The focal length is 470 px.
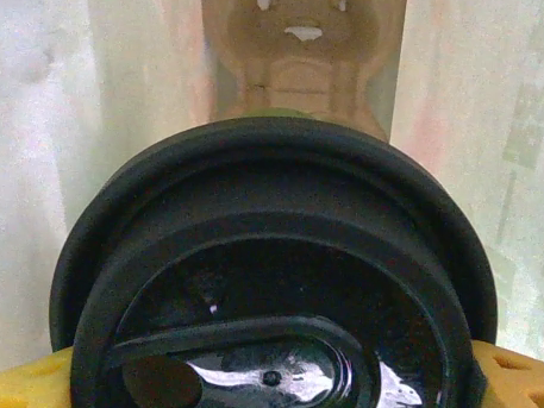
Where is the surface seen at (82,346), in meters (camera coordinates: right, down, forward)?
(-0.031, 0.023, 0.076)

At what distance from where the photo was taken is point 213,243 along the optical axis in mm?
72

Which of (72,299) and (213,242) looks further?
(72,299)

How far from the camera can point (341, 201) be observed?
3.02 inches

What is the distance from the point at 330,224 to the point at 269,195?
0.42 inches

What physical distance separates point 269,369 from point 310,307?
15 mm

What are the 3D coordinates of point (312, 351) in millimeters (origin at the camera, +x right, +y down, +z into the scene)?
(7, 26, 83)

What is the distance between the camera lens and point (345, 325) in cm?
8.1

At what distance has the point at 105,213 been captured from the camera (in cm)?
8.7

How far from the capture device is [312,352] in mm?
83

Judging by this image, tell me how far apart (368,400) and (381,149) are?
0.147ft

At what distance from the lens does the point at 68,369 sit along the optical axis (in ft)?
0.265

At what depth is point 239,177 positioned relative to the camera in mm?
81

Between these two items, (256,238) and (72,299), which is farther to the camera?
(72,299)

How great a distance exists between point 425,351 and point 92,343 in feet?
0.183

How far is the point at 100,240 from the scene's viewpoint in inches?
3.54

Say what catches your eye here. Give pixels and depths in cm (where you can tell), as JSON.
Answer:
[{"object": "brown cup tray", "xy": [300, 27]}, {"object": "takeout coffee", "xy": [270, 349], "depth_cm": 8.3}]
